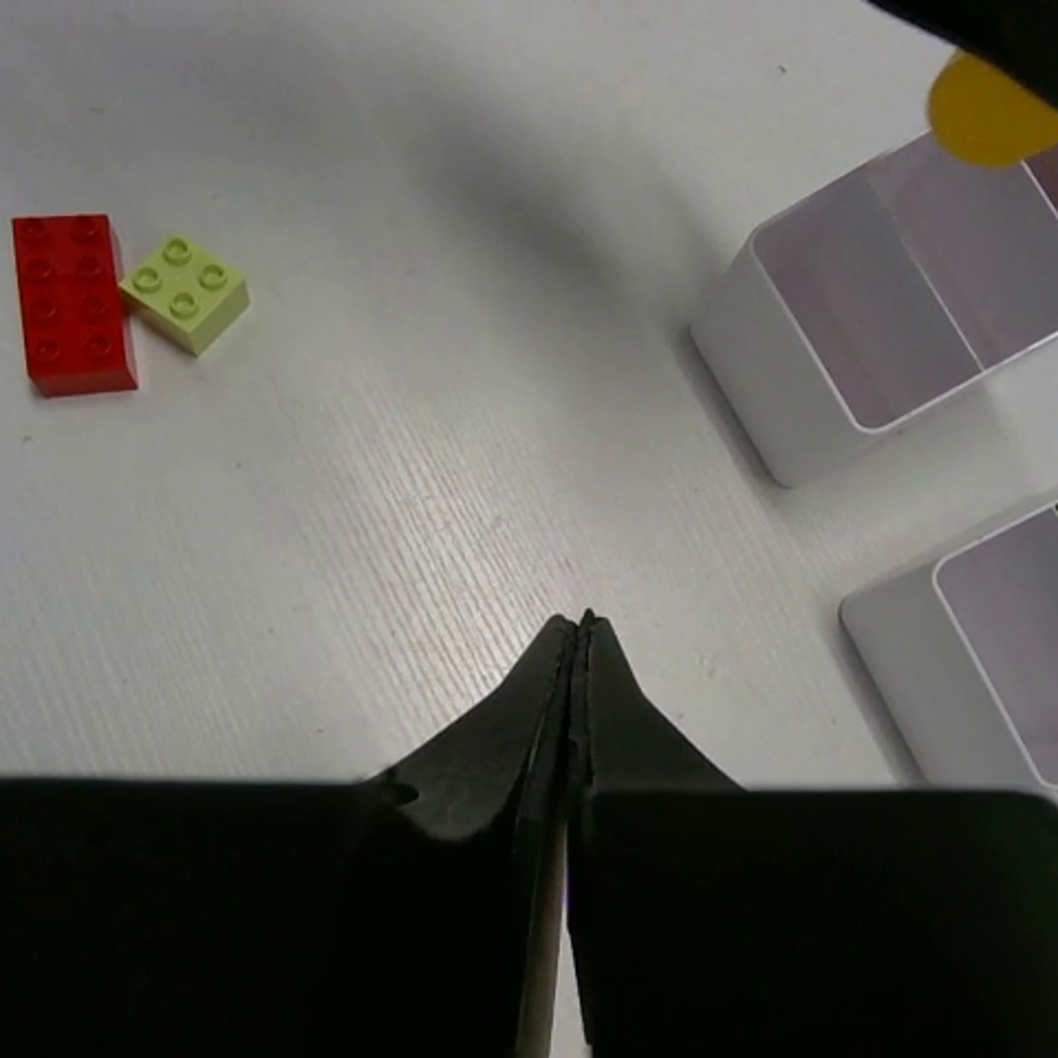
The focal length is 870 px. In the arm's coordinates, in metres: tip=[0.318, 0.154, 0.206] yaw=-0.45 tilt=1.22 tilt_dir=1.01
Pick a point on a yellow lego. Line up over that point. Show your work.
Yellow lego: pixel (181, 292)
Going straight down, the gripper lands at: (446, 738)
Error right in the image ≈ -0.111 m
Error up in the image ≈ 0.155 m
Image right, in the arm's axes = (cos(yaw), sin(yaw)) = (cos(-0.45), sin(-0.45)) = (0.900, -0.435)
Image up, in the arm's axes = (-sin(yaw), cos(yaw)) = (0.435, 0.900)
Move = error right × image right + error up × image up = -0.111 × (0.900, -0.435) + 0.155 × (0.435, 0.900) = (-0.032, 0.188) m
Target = tip + move = (0.318, 0.154) + (-0.032, 0.188) = (0.286, 0.342) m
Length of the move = √((-0.032)² + 0.188²) = 0.191 m
Lined up to begin with (within 0.02 m)? 0.191 ≥ 0.02, so no
